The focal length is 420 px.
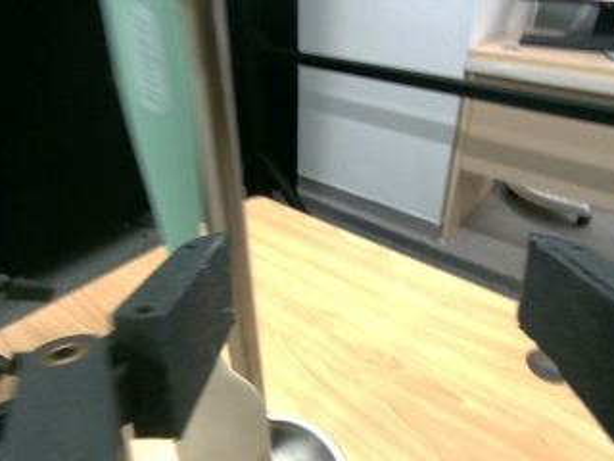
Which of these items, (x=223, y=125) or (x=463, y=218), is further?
(x=463, y=218)

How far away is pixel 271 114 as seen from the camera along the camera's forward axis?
5.496 feet

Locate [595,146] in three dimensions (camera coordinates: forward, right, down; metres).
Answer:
(1.197, 0.881, -0.255)

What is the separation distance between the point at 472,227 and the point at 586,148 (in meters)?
0.61

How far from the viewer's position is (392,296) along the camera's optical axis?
0.56 meters

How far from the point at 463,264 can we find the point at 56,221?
4.825ft

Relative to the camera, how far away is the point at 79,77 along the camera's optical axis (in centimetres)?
139.0

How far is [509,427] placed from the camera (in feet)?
1.30

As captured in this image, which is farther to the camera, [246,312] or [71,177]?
[71,177]

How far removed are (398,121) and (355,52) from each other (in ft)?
1.00

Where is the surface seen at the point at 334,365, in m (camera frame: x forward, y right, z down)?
(0.470, 0.032, 0.153)

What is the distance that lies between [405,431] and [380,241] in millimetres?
1329

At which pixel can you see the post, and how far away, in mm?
(227,173), 192 mm

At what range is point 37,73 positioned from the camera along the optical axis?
130.1 centimetres

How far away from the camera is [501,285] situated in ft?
4.74

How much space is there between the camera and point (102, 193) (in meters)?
1.60

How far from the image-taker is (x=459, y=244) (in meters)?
1.65

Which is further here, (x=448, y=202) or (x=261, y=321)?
(x=448, y=202)
